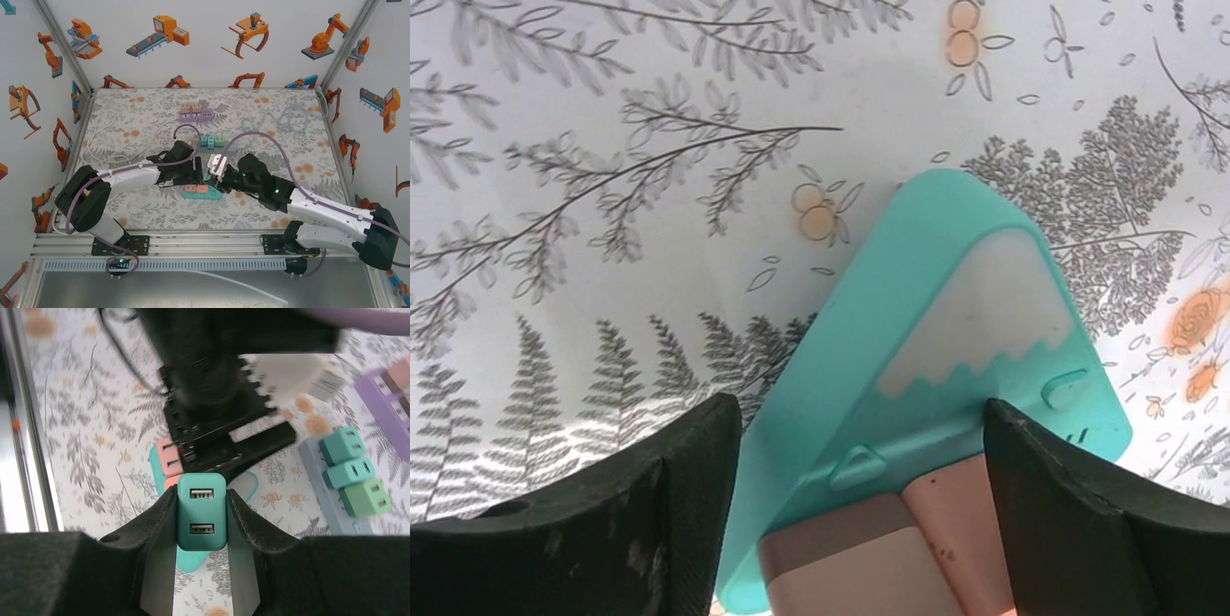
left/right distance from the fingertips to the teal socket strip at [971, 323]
right 26 mm

